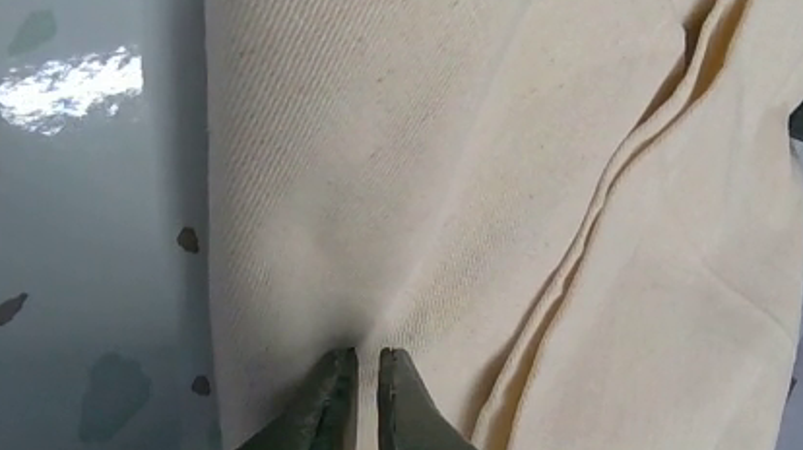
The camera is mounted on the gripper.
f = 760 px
Current distance from fingertips to the cloth @ <464, 173>, in metres?
Roughly 0.040 m
